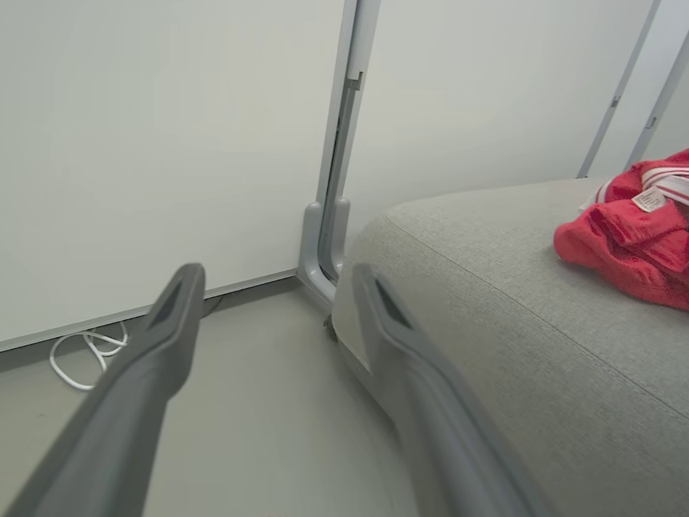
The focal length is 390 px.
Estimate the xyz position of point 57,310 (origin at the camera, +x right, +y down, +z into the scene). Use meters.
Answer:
(-0.478, 0.089, 0.592)

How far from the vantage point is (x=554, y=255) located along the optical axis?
478 millimetres

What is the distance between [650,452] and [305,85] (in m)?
0.65

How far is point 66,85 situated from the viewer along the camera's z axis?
0.46 metres

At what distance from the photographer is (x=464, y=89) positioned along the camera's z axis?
3.020 feet

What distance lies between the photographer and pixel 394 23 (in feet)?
2.37

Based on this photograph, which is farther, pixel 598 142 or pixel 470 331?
pixel 598 142

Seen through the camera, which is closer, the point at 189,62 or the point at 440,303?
the point at 440,303

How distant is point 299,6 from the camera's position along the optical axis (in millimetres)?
603

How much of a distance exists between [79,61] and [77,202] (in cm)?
19.9

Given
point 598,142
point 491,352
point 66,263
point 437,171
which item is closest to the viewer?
point 491,352

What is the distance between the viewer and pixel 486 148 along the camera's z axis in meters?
1.09

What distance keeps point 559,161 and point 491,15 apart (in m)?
0.67

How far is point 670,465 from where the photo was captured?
319 mm

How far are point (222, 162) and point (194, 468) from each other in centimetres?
48.1

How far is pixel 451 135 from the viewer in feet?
3.21

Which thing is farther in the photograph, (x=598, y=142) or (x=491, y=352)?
(x=598, y=142)

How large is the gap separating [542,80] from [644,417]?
988 millimetres

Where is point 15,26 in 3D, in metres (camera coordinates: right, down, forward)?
(-0.390, -0.279, 0.396)

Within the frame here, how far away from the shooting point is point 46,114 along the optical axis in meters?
0.46

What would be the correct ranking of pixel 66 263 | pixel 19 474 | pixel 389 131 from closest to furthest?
pixel 19 474 < pixel 66 263 < pixel 389 131

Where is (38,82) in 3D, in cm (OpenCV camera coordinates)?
(-38.9, -22.5, 43.6)

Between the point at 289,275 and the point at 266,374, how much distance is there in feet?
0.83
